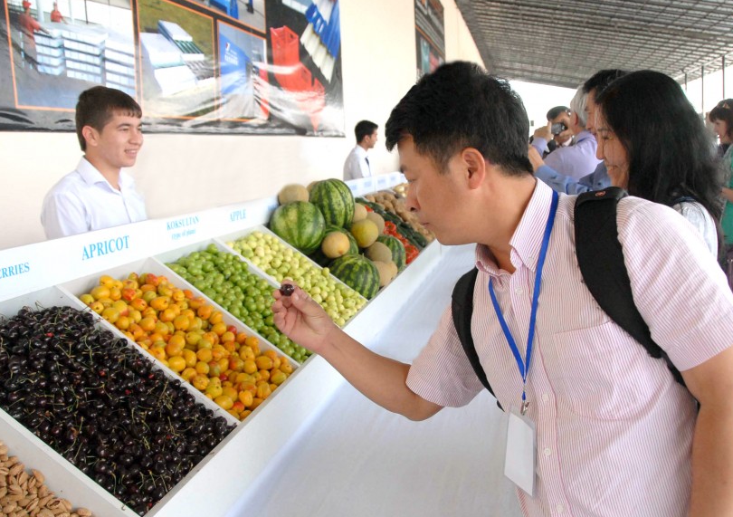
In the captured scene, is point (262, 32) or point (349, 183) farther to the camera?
point (262, 32)

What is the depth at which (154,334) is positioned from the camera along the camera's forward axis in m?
2.07

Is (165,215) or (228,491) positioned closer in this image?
(228,491)

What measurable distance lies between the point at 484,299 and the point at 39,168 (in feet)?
10.9

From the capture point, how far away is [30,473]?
1369 mm

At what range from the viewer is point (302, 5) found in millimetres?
6699

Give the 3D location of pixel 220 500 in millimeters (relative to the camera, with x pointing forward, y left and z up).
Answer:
(1549, 393, -649)

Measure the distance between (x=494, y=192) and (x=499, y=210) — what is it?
0.03 meters

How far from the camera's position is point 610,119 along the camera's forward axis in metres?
1.59

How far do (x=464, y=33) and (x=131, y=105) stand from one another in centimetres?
2254

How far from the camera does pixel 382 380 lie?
1.32m

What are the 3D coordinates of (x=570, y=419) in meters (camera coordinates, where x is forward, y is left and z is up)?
(0.91, -0.32, -0.26)

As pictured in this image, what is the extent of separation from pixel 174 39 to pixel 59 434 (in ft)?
12.3

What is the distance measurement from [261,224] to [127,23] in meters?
1.76

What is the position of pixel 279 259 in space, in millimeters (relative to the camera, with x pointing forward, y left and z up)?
(3171, 484, -4)

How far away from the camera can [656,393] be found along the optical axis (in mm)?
873

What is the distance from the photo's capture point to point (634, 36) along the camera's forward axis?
1909 cm

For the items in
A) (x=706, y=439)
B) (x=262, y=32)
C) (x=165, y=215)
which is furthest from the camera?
(x=262, y=32)

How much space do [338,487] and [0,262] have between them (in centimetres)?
123

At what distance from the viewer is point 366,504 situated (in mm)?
1646

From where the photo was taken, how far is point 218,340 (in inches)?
87.2

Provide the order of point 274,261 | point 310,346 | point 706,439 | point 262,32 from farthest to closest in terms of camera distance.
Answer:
point 262,32 > point 274,261 > point 310,346 > point 706,439

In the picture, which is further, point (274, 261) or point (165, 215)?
point (165, 215)
